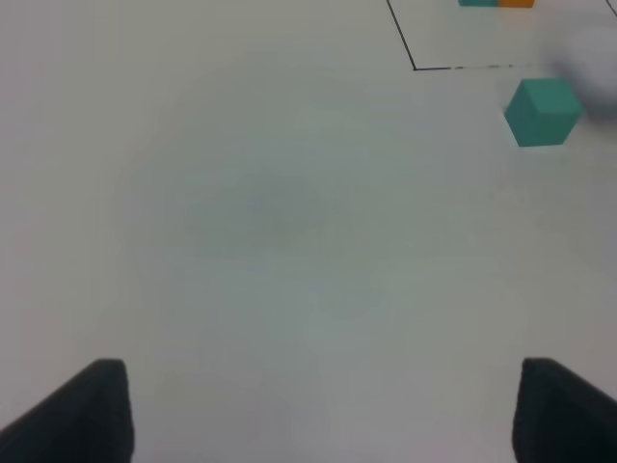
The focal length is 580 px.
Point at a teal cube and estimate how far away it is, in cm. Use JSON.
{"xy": [542, 112], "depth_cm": 46.8}
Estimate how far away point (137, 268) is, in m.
0.39
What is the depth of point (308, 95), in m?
0.50
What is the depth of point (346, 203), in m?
0.44
